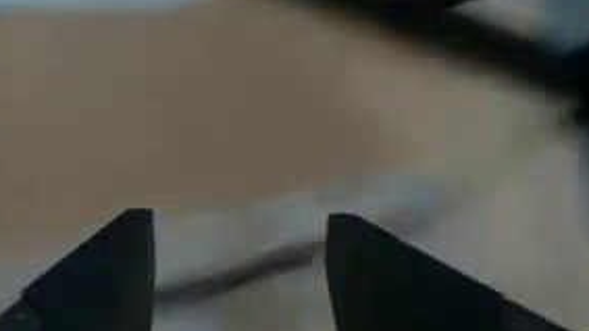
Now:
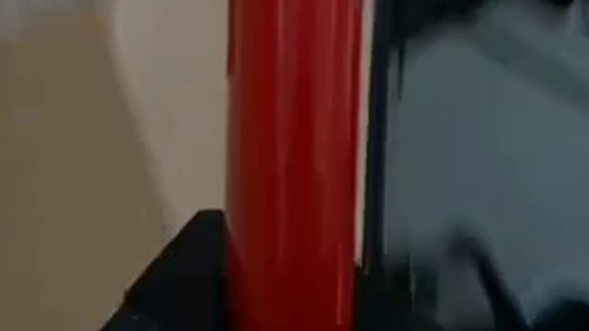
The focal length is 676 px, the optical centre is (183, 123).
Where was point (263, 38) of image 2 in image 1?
moved
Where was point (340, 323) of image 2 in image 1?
on the gripper
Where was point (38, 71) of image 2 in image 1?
out of view
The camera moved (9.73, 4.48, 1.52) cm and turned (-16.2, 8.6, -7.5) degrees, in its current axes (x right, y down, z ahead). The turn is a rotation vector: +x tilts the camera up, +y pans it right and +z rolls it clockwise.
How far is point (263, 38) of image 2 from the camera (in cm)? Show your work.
In image 1: it moved, so can't triangulate
Depth: about 7.5 cm
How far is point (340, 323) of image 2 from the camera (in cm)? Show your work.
In image 1: it moves with the camera, so can't triangulate
Depth: about 6.7 cm
